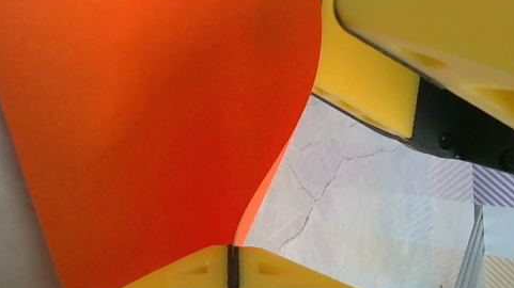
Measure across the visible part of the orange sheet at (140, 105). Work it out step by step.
Physical span ≈ 7.2 cm
Endpoints: (15, 146), (319, 49)
Span in the image = sqrt((319 - 15)^2 + (146 - 49)^2) = 319 px
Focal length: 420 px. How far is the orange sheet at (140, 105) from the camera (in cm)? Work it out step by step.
Depth = focal length * physical span / span in the image = 420 * 7.2 / 319 = 9.5 cm
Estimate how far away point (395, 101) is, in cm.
13.2
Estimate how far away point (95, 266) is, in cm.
9.2
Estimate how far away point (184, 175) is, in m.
0.102
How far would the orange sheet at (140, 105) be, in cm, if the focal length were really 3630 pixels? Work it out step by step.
Depth = focal length * physical span / span in the image = 3630 * 7.2 / 319 = 81.9 cm
